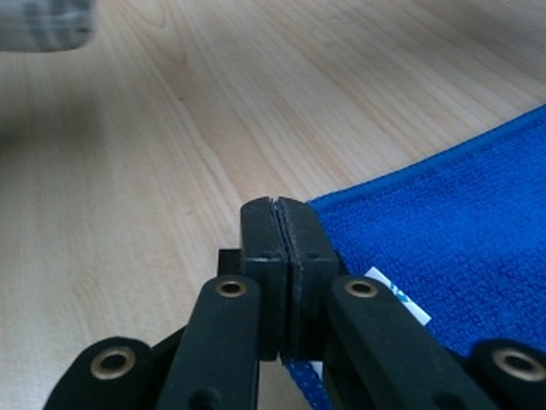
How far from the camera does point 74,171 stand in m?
0.155

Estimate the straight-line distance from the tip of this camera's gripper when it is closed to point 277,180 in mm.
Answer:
39

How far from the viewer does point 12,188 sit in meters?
0.151

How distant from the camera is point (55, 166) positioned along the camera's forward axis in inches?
6.18

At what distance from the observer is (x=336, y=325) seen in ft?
0.217

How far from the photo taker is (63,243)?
135mm

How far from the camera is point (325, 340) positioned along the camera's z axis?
76 mm

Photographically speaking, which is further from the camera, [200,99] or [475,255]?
[200,99]

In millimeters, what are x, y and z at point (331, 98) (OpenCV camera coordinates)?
(27, -49, 172)

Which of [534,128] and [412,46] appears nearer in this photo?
[534,128]

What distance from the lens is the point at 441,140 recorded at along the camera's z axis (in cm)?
15.6

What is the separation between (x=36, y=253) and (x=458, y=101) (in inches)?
7.26

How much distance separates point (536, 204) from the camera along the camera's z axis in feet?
0.452

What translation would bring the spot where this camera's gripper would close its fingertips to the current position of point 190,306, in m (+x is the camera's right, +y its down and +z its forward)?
(-0.027, 0.027, 0.008)

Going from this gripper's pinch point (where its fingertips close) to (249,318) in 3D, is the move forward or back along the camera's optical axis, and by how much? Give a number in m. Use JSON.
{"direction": "back", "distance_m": 0.051}

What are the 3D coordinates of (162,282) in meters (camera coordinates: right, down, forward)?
(-0.038, 0.027, 0.126)

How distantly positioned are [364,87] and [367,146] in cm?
3.6

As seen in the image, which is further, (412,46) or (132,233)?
(412,46)

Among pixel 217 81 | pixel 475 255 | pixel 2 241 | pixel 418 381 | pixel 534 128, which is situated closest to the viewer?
pixel 418 381

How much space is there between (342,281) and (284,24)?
17.6 centimetres

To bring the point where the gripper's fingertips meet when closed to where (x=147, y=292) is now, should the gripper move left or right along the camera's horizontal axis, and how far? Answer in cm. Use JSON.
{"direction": "left", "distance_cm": 4.2}

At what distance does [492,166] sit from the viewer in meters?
0.148

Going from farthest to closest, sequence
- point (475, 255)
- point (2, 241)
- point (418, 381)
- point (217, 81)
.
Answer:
point (217, 81) > point (2, 241) > point (475, 255) > point (418, 381)

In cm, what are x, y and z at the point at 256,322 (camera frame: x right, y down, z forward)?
(-0.3, 1.9, 6.1)

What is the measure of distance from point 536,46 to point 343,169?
119 millimetres

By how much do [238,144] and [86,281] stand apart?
0.265 ft

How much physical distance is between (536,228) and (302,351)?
0.100 metres
